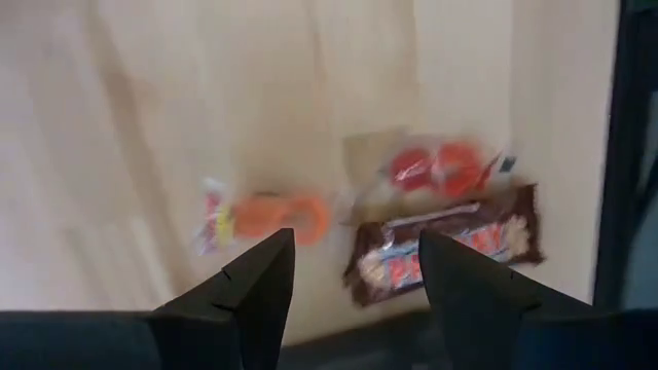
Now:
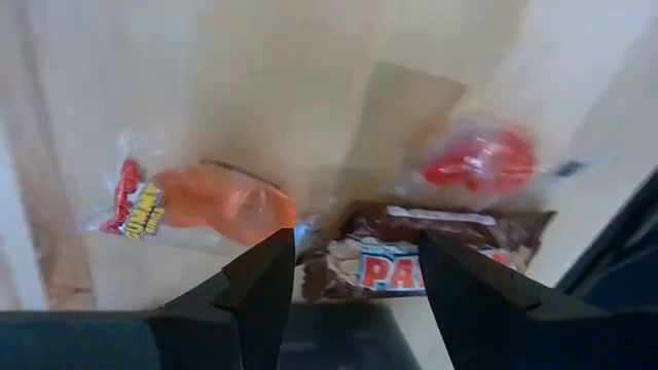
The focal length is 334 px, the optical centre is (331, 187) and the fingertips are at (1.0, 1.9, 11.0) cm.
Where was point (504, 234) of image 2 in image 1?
[493, 213]
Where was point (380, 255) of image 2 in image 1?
[396, 257]
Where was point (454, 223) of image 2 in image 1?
[445, 218]
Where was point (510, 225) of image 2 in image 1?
[498, 204]
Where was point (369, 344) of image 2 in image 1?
[432, 341]
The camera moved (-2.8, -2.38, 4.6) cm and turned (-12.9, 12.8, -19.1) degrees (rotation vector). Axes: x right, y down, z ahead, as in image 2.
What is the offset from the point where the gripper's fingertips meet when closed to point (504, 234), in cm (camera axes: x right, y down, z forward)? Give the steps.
In image 1: (493, 213)
Lens distortion: small
With the camera's turn undone = (493, 213) rotated by (12.9, -12.8, 19.1) degrees = (405, 175)
Disparity in x = 405 − 504 = -99 px
Pixels from centre = 405 − 331 = 74 px
Depth = (focal length × move right − pixels from centre × move ahead) / disparity = (334 × (-2.8) − 74 × 4.6) / (-99) = (-935.2 − 340.4) / (-99) = -1275.6 / (-99) = 12.9 cm
Right of the camera = (x − centre x) × depth / focal length = (504 − 331) × 12.9 / 334 = 6.7 cm
Down from the camera = (y − centre y) × depth / focal length = (234 − 187) × 12.9 / 334 = 1.8 cm
Offset = (right, down, depth) − fingertips = (6.7, 1.8, 12.9) − (1.0, 1.9, 11.0) = (5.7, -0.1, 1.9) cm
Between the fingers? no
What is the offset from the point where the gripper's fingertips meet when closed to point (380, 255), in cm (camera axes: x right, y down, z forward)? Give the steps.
In image 1: (396, 257)
Lens distortion: small
With the camera's turn undone = (396, 257) rotated by (12.9, -12.8, 19.1) degrees = (308, 186)
Disparity in x = 308 − 380 = -72 px
Pixels from centre = 308 − 331 = -23 px
Depth = (focal length × move right − pixels from centre × move ahead) / disparity = (334 × (-2.8) − (-23) × 4.6) / (-72) = (-935.2 − (-105.8)) / (-72) = -829.4 / (-72) = 11.5 cm
Right of the camera = (x − centre x) × depth / focal length = (380 − 331) × 11.5 / 334 = 1.7 cm
Down from the camera = (y − centre y) × depth / focal length = (255 − 187) × 11.5 / 334 = 2.3 cm
Offset = (right, down, depth) − fingertips = (1.7, 2.3, 11.5) − (1.0, 1.9, 11.0) = (0.7, 0.4, 0.5) cm
Between the fingers? yes
